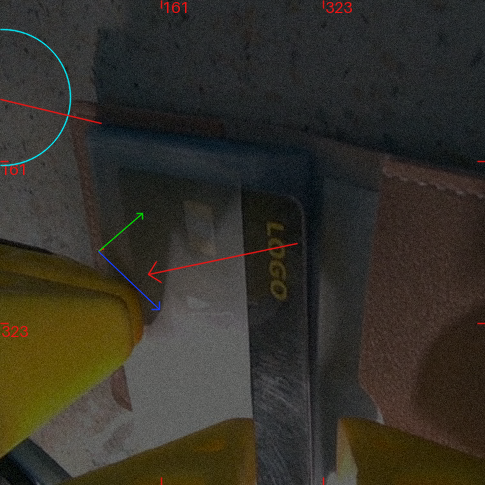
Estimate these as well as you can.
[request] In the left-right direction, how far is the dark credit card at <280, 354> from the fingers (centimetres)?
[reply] Left: 0.3 cm
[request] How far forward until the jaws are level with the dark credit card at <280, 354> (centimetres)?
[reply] 1.7 cm
